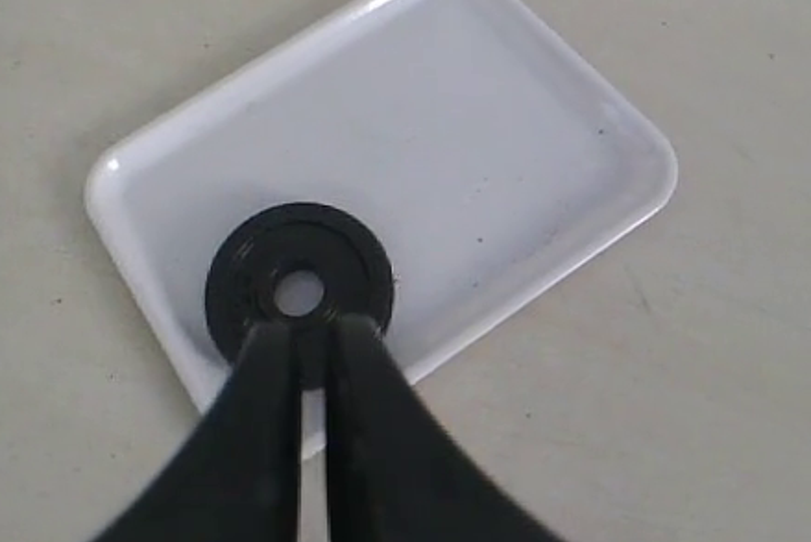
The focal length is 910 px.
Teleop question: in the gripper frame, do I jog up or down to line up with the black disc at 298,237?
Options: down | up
down
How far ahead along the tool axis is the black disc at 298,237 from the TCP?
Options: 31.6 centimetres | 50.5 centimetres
31.6 centimetres
